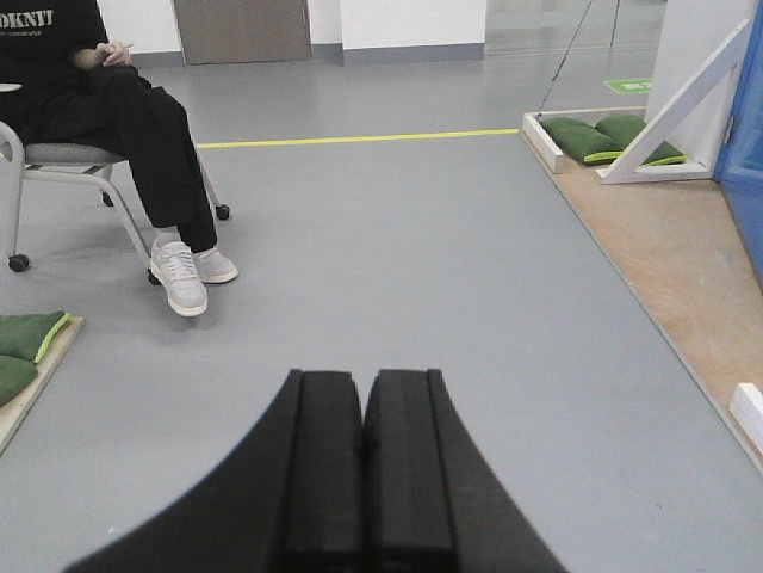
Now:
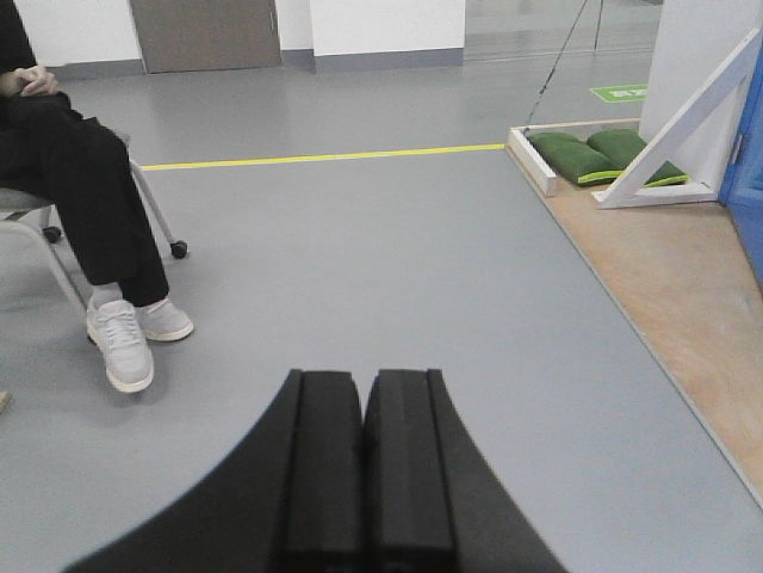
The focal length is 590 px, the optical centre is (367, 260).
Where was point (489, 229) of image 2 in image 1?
[500, 200]
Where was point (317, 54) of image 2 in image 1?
[346, 48]
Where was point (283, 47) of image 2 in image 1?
[313, 41]
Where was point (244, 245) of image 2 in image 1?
[280, 210]
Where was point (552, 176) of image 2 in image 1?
[560, 154]
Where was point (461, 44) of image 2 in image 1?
[482, 40]
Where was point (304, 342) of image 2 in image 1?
[333, 286]
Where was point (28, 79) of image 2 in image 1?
[108, 51]
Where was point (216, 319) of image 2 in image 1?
[257, 268]
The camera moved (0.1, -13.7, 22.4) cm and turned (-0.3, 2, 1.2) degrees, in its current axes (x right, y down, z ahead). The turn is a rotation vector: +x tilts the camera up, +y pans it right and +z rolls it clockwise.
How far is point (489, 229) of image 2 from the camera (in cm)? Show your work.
Same point in image 1: (500, 200)
Lens distortion: small
Without the rotation = (500, 200) rotated by (0.3, -2, -1.2) degrees = (477, 195)
Shift in y = 195 - 229 = -34 px
Pixels from centre = 195 - 260 = -65 px
Depth = (focal length * move down - pixels from centre * move ahead) / shift = (590 * (-13.7) - (-65) * 22.4) / (-34) = (-8083 - (-1456)) / (-34) = -6627 / (-34) = 194.9 cm
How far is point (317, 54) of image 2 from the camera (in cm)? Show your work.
Same point in image 1: (346, 48)
Lens distortion: small
Without the rotation = (346, 48) rotated by (0.3, -2, -1.2) degrees = (321, 45)
Shift in y = 45 - 54 = -9 px, too small to triangulate
Depth: about 371.4 cm
